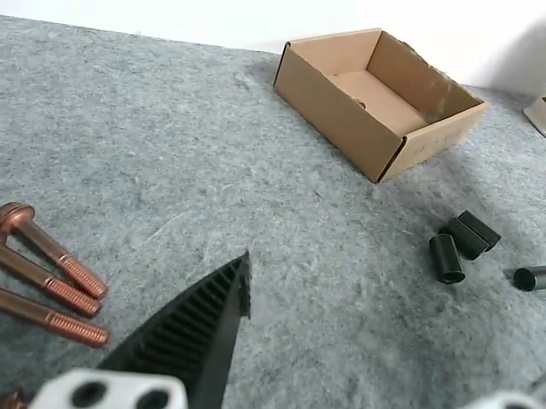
Input: Work out whether point (x=324, y=396) or point (x=285, y=259) is the more distant one.
Output: Point (x=285, y=259).
Input: What's farther from the viewpoint: point (x=336, y=361) or point (x=124, y=80)?
Output: Point (x=124, y=80).
Input: In this picture, how far from the camera is point (x=329, y=357)? Spell it out.
Output: Two hundred twenty-three millimetres.
Input: Tell me the distance from the viewpoint to point (x=3, y=365). Spell it out.
Output: One hundred seventy-eight millimetres.
Input: Depth reading at point (x=55, y=302)? Spell it out.
Output: Two hundred three millimetres.
